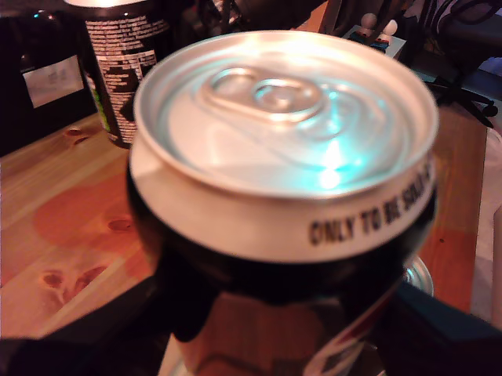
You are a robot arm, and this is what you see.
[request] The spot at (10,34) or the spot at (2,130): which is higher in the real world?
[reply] It's the spot at (10,34).
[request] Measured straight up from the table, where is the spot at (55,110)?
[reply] It's 0.9 inches up.
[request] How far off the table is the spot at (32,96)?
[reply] It's 1.9 inches up.
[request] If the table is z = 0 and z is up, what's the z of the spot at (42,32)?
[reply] Its height is 4.0 inches.
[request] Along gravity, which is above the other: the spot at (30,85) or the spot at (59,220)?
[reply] The spot at (30,85) is higher.
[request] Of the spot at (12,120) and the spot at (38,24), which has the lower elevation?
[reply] It's the spot at (12,120).
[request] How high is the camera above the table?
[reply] The camera is at 10.0 inches.
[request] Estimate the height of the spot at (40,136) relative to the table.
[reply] It's 0.0 inches up.
